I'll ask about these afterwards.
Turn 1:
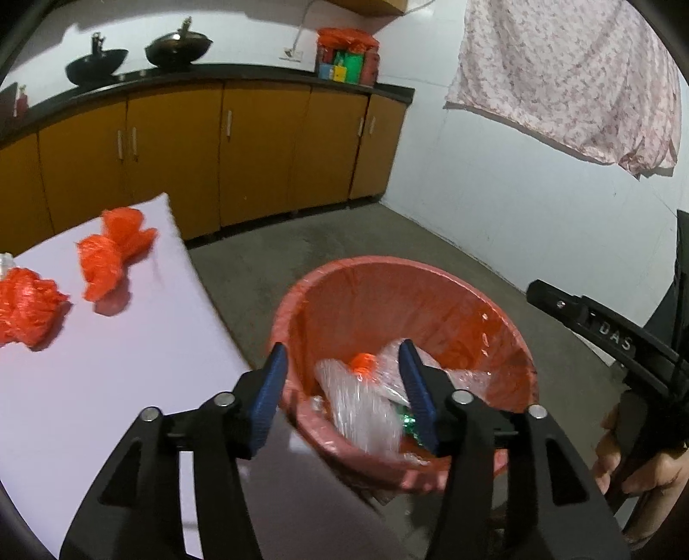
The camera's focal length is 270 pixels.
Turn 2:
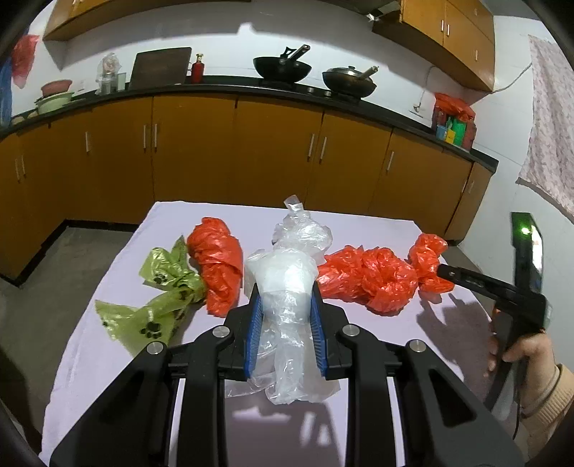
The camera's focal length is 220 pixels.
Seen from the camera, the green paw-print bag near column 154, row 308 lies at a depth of 138 millimetres.
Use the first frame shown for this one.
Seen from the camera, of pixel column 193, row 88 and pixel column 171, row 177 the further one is pixel column 171, row 177.
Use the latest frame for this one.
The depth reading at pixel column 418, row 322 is 237 millimetres.
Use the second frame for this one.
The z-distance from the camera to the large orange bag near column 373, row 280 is 238 millimetres.
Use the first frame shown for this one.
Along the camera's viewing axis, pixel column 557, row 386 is 779 millimetres out.
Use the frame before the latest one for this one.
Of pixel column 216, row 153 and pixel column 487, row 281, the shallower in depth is pixel column 216, row 153.
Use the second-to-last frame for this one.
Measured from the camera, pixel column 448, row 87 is 1164 millimetres away.
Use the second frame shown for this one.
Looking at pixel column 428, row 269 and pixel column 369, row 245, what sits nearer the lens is pixel column 428, row 269.
